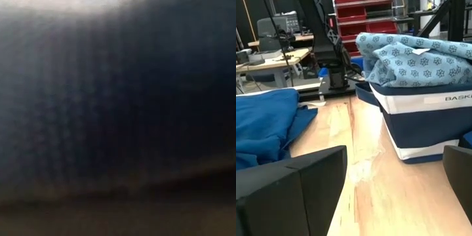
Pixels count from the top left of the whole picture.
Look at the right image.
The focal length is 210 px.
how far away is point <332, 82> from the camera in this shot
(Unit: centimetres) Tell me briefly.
From the lens, point <332, 82> is about 64.2 centimetres away.

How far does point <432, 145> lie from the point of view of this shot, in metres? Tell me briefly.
The range from the camera to point <432, 145> is 0.289 metres.

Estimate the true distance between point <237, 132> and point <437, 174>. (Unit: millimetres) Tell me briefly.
The distance from point <237, 132> to point <437, 174> is 364 millimetres.

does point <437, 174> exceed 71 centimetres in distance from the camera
no

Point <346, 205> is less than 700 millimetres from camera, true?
yes

